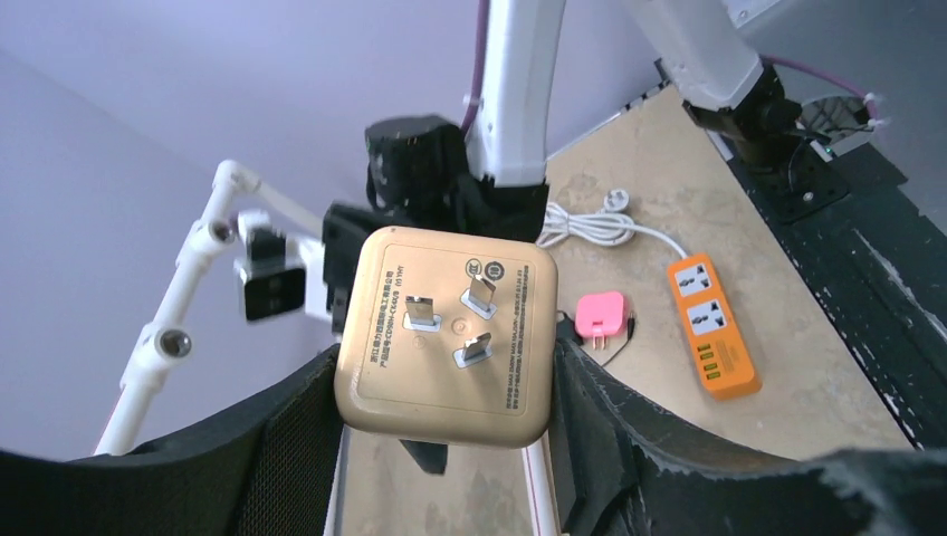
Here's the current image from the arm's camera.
Query: If your gaze crosses the photo side to side and lands on the red square socket adapter earlier than the beige square plug block at [448, 337], which edge is it heading toward, left or right?
Result: Left.
Query: In a mirrored copy of this image, which would be further right, the beige square plug block at [448, 337] or the red square socket adapter?
Result: The beige square plug block.
Query: Does the beige square plug block at [448, 337] fail to be farther from the lens than the red square socket adapter?
Result: Yes.
Query: Does the red square socket adapter fall short of being as close to the camera as the beige square plug block at [448, 337]?
Result: Yes.
